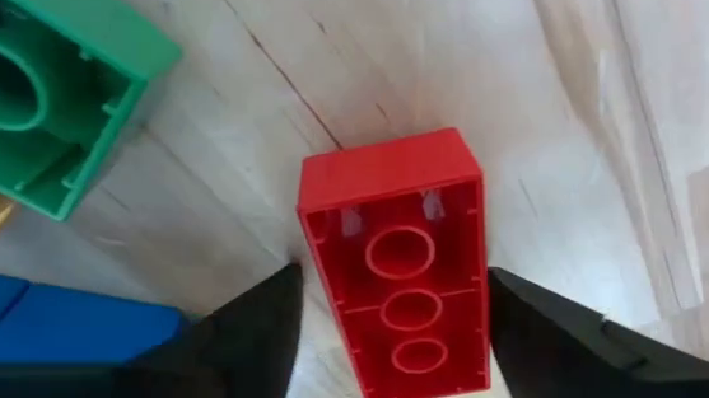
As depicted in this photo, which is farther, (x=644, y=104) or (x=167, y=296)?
(x=167, y=296)

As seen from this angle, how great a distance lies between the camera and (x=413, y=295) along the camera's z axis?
0.298 ft

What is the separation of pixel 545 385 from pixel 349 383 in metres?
0.08

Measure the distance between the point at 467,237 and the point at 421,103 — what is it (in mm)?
29

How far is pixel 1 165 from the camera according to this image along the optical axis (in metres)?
0.07

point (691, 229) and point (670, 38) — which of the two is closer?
point (670, 38)

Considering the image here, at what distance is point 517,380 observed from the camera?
86 mm

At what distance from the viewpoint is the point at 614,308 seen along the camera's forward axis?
0.409 ft

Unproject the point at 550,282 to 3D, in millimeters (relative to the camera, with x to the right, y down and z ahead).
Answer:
(56, 24, 117)

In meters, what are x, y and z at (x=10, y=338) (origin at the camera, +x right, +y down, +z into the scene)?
(-0.080, 0.033, 0.095)

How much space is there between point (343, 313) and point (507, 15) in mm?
67

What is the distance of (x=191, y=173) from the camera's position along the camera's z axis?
9.3cm

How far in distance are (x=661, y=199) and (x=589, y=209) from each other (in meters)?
0.02

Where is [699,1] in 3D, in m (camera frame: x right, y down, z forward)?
(0.065, -0.037, 0.078)

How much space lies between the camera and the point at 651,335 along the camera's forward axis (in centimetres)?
13.3

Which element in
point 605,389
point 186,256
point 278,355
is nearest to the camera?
point 605,389

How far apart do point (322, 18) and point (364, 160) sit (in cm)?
2.7

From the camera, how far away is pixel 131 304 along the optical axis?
4.40 inches

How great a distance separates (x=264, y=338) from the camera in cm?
7.2

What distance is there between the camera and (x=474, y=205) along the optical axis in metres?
0.07

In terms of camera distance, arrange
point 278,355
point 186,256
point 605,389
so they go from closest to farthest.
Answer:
1. point 605,389
2. point 278,355
3. point 186,256

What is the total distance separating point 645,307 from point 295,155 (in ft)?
0.38
